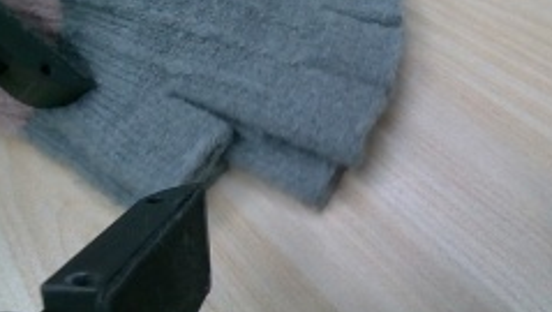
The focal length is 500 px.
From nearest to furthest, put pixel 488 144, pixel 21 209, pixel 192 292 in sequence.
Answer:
pixel 192 292, pixel 488 144, pixel 21 209

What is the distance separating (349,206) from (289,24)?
6.2cm

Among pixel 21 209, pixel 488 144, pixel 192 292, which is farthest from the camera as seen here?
pixel 21 209

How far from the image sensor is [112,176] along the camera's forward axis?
155mm

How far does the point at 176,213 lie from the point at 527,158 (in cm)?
10.6

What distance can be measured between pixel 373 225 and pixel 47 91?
105mm

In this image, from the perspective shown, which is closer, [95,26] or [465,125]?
[465,125]

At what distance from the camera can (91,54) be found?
6.78 inches

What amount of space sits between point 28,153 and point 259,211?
3.24 inches

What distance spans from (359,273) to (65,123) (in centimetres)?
10.4

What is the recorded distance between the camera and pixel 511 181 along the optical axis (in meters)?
0.136

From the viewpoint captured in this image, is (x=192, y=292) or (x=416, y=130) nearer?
(x=192, y=292)

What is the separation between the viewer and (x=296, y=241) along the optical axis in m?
0.140

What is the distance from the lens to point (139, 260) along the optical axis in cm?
7.0

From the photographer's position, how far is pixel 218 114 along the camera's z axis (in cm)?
15.4

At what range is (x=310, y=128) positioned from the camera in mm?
148

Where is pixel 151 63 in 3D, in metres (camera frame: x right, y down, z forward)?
(-0.038, -0.029, 0.165)

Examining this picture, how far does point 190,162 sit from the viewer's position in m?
0.141

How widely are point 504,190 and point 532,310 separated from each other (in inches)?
1.35

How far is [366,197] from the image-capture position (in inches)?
5.62

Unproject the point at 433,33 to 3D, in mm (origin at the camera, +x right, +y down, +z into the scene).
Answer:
(55, -43, 170)

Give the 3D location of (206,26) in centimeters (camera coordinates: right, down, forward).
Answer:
(-2.1, -4.0, 16.3)

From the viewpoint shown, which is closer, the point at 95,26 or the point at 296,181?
the point at 296,181
